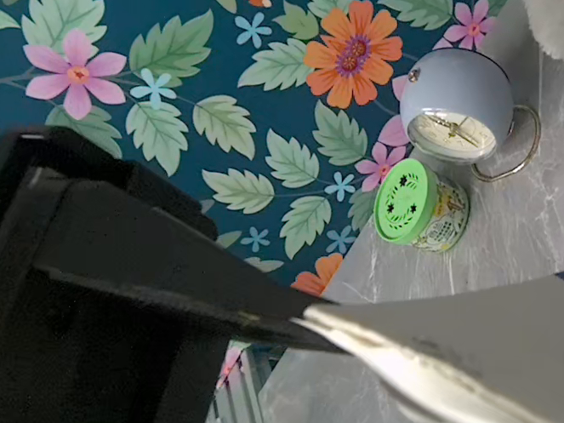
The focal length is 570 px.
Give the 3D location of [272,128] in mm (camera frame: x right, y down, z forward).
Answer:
(-3, -77, 608)

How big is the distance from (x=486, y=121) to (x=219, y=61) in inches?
10.44

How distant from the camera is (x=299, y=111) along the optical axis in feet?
1.978

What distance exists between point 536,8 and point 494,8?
0.300 meters

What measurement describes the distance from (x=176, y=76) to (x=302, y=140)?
0.422 feet

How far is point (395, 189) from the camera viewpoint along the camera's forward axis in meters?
0.487

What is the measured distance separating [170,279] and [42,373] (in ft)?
0.098

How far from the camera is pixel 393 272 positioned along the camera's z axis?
0.543 meters

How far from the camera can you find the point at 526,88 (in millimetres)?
441

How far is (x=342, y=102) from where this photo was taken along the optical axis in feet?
1.981

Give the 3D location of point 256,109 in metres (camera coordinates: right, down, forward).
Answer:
(-0.017, -0.093, 0.596)

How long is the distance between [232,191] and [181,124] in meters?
0.083

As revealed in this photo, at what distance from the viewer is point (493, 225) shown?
1.441ft

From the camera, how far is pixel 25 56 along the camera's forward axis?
1.781ft

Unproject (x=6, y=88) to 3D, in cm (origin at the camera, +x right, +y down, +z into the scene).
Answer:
(-19.9, -9.1, 55.4)

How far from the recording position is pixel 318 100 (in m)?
0.598

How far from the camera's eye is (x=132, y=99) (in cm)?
57.3

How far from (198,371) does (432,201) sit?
1.017 feet
